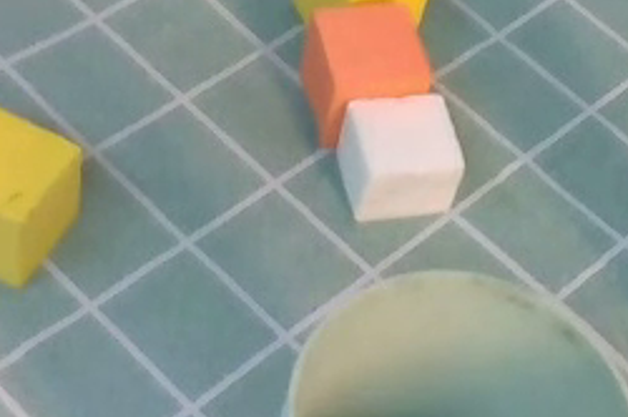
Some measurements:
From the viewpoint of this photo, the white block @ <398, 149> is 51 cm away.
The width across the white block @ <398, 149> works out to 4 cm.
